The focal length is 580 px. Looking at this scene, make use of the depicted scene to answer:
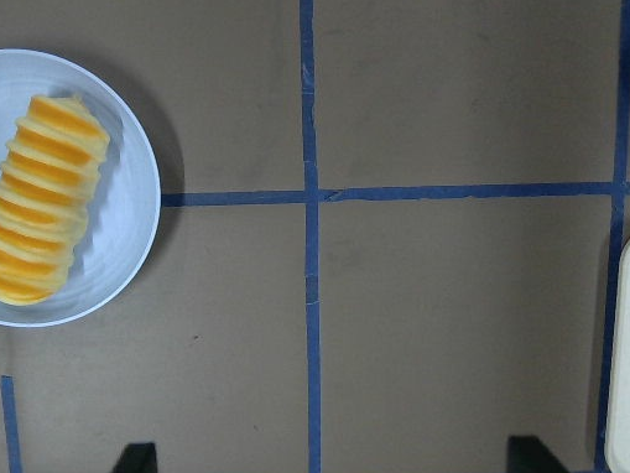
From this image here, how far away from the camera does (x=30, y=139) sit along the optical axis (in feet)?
1.27

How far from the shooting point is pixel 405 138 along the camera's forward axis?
1.457 feet

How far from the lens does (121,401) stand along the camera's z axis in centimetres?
46.0

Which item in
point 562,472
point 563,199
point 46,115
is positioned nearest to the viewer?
point 562,472

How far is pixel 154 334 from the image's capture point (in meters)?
0.46

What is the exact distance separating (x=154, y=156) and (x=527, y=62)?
0.940 ft

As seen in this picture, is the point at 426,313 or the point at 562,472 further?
the point at 426,313

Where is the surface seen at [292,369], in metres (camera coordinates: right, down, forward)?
(-0.018, 0.108, 0.464)

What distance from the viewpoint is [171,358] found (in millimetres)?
458

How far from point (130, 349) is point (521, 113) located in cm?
35.7

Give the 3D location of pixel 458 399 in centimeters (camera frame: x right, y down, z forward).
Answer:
(11.7, 13.3, 47.6)

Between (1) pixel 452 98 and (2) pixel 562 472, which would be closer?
(2) pixel 562 472

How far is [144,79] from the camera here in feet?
1.41

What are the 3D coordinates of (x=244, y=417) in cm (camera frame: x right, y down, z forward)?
(-5.8, 14.9, 46.7)

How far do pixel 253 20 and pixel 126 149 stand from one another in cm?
13.4

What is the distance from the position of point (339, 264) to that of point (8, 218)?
0.24 m

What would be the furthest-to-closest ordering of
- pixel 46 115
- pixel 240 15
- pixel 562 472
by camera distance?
pixel 240 15 > pixel 46 115 > pixel 562 472

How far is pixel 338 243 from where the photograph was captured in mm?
452

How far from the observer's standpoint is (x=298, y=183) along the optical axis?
44.4cm

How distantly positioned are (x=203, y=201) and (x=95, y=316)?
5.02 inches

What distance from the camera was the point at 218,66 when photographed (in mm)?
429

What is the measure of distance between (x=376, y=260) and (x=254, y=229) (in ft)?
0.33

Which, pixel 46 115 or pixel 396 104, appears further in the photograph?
pixel 396 104
